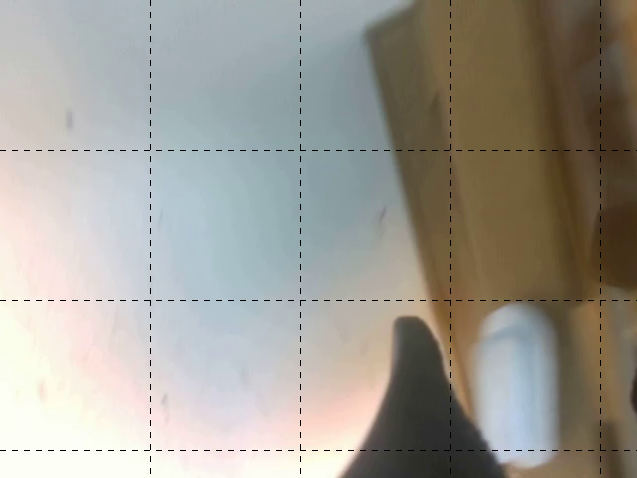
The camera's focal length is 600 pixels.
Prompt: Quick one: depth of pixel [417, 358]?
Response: The depth is 95 millimetres.

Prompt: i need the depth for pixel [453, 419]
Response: It's 78 millimetres away.

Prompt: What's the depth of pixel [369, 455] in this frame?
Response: About 70 millimetres from the camera.

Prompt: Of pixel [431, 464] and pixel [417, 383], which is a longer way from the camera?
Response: pixel [417, 383]

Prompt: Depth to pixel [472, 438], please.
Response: Approximately 71 millimetres.

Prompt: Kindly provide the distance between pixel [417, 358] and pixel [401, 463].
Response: Best guess: 30 millimetres.

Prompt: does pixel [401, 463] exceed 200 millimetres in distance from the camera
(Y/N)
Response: N.

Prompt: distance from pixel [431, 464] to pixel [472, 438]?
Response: The distance is about 8 millimetres.

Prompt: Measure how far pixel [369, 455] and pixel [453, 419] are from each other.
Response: Around 14 millimetres.

